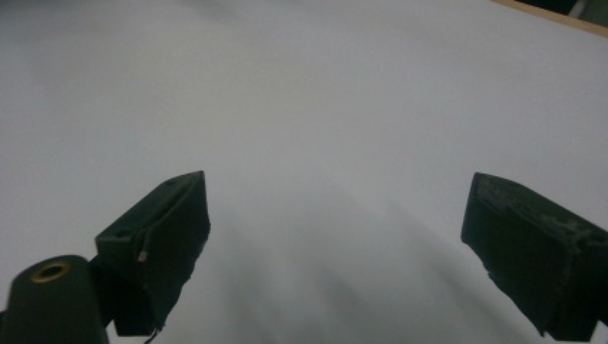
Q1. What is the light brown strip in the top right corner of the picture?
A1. It looks like the wooden-colored edge of the white surface.

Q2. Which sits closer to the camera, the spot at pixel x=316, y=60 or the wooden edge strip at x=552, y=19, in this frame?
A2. Closer: the spot at pixel x=316, y=60

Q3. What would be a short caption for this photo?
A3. Open gripper over a bare white surface

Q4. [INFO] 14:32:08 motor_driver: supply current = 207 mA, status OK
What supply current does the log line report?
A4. 207 mA

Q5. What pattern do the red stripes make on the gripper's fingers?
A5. The gripper's fingers have no red stripes; they are plain and dark.

